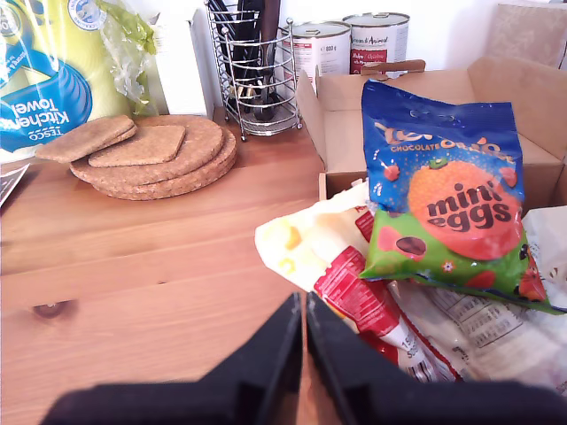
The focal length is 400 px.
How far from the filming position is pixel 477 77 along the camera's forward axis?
1.593 ft

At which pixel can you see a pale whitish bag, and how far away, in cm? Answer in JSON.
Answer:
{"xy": [487, 340], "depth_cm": 22.1}

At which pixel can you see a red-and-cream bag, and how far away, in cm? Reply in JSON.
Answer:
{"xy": [345, 279], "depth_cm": 20.7}

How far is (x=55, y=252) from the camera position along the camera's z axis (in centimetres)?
38.0

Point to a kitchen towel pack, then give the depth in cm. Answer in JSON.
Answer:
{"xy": [44, 80], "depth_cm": 50.1}

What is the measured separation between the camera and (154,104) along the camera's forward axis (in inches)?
22.86

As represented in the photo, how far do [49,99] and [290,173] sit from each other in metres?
0.33

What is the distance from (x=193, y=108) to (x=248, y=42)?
4.71 inches

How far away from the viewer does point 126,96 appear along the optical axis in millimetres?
555

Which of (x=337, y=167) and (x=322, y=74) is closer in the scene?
(x=337, y=167)

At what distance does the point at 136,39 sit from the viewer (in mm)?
514

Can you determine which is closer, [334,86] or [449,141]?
[449,141]

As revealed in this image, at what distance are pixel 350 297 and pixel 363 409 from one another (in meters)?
0.14

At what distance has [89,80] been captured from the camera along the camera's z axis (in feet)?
1.71

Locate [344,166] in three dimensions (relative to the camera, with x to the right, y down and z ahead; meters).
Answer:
(0.048, -0.045, 0.352)

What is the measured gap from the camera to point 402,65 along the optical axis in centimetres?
52.6

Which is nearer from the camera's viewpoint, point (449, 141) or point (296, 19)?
point (449, 141)

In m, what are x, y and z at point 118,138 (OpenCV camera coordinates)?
(-0.205, -0.094, 0.481)

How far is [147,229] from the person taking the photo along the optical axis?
40.2 cm

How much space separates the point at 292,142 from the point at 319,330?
46.4 cm
